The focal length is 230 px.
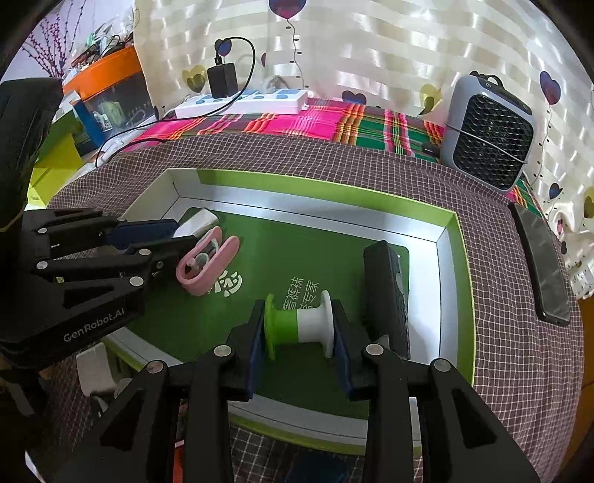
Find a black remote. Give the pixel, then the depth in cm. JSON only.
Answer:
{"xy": [386, 294], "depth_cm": 10.7}

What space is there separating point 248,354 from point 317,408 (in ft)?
0.183

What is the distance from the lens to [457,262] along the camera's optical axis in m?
0.116

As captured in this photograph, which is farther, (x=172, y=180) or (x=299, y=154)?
(x=299, y=154)

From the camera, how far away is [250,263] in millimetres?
150

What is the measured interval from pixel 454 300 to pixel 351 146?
0.198 m

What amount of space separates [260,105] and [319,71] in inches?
5.26

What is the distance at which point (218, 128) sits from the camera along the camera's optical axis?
299 mm

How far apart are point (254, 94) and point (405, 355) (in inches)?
16.57

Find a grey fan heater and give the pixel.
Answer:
[490,130]

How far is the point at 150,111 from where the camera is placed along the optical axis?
41.6 centimetres

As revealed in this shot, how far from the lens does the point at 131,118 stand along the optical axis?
14.72 inches

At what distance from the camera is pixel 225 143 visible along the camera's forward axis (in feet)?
0.804

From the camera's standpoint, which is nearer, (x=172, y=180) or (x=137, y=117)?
(x=172, y=180)

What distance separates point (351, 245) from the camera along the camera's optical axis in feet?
0.514

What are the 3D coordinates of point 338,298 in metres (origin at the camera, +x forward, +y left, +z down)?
(0.134, -0.026, 0.029)

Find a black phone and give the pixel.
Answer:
(540, 260)

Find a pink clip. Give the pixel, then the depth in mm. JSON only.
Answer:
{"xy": [208, 260], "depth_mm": 133}

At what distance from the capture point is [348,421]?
0.090 meters

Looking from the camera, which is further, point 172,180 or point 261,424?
point 172,180

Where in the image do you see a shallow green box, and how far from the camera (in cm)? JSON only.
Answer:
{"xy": [459, 268], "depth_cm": 11.2}

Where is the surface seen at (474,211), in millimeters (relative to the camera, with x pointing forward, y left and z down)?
(182, -187, -40)

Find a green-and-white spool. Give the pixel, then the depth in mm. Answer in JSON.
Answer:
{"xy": [299, 323], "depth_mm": 99}
